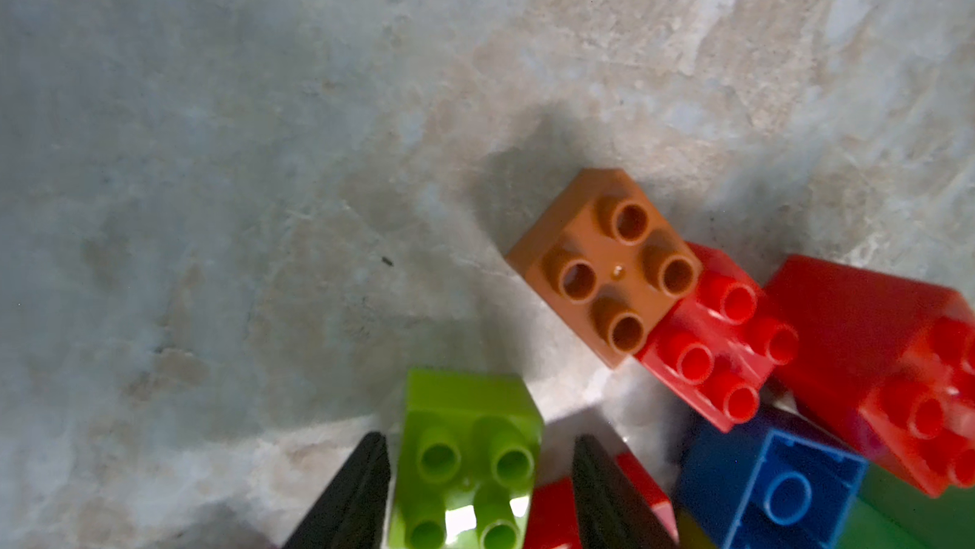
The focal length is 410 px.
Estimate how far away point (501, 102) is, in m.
0.10
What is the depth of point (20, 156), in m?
0.09
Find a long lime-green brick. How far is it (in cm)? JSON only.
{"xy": [472, 415], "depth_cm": 9.2}
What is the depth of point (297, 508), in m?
0.11
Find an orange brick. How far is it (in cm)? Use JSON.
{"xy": [602, 256], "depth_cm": 9.2}
